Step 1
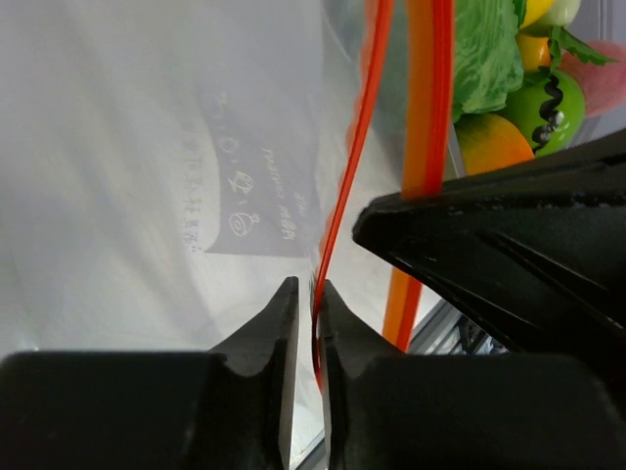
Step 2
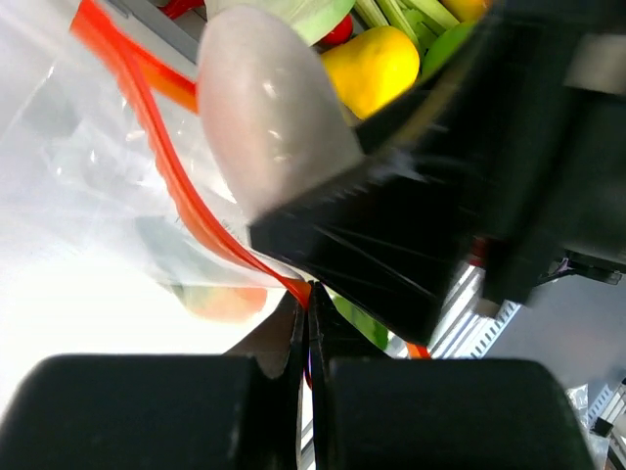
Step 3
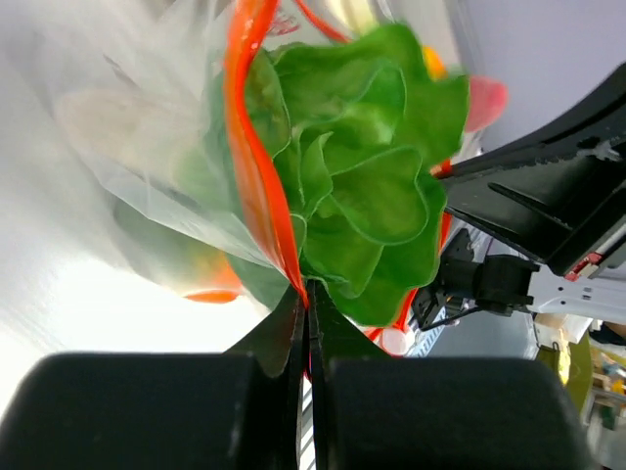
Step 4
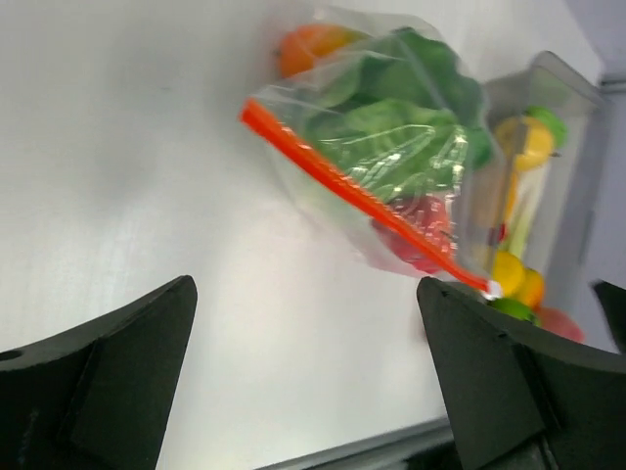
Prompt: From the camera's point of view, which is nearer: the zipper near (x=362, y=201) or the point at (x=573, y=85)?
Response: the zipper near (x=362, y=201)

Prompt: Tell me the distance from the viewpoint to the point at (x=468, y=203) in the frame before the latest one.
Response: 21.3 centimeters

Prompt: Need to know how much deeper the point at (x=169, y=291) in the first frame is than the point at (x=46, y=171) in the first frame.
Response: 5.0 centimeters

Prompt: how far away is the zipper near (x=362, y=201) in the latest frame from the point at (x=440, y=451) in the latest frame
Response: 60.5 centimeters

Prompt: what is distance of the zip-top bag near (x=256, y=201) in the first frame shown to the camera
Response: 25.8 centimeters

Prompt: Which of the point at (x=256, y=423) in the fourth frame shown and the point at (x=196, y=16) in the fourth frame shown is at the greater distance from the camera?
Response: the point at (x=256, y=423) in the fourth frame shown

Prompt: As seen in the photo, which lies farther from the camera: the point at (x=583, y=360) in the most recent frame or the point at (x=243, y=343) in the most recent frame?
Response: the point at (x=243, y=343) in the most recent frame

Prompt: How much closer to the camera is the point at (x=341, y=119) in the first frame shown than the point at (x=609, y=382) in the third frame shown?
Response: 269.5 centimeters

